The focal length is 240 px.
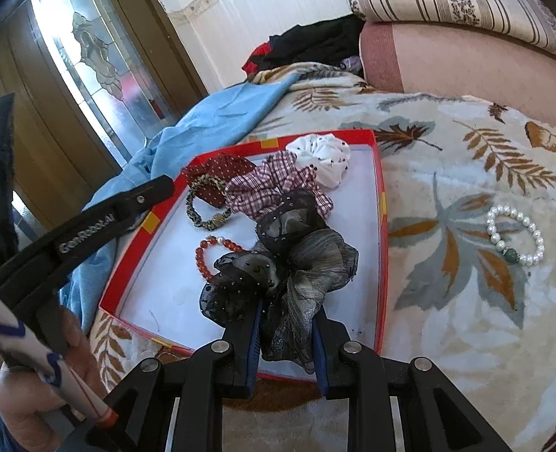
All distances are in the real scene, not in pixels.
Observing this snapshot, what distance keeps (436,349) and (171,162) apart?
46.0cm

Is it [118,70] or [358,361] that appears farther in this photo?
[118,70]

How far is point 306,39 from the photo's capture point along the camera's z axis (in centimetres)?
55.6

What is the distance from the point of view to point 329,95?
446mm

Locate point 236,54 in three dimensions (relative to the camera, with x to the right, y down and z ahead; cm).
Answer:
(-20.0, -81.8, 88.9)

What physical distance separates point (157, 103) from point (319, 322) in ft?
3.81

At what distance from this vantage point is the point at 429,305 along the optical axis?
127 mm

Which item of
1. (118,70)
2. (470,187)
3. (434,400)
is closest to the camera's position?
(434,400)

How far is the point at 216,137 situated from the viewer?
17.07 inches

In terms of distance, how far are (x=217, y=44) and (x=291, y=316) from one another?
1.26 m

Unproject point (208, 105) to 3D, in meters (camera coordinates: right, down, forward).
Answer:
(-0.206, -0.359, 0.608)

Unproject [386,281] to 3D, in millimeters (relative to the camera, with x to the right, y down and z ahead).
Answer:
(62, 31, 122)

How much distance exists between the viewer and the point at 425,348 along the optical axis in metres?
0.11

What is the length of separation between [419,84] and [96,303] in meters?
0.72

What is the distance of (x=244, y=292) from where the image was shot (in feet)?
0.34

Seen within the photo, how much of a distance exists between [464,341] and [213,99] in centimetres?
75.1

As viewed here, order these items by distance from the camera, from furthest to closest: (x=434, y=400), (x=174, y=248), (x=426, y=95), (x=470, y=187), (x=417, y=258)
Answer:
(x=426, y=95) → (x=174, y=248) → (x=470, y=187) → (x=417, y=258) → (x=434, y=400)

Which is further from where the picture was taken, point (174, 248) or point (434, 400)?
point (174, 248)

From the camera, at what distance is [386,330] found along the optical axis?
126mm

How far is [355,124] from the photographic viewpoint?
323mm

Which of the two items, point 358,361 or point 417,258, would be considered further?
point 417,258

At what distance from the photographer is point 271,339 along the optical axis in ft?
0.31

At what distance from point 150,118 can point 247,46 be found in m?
0.55
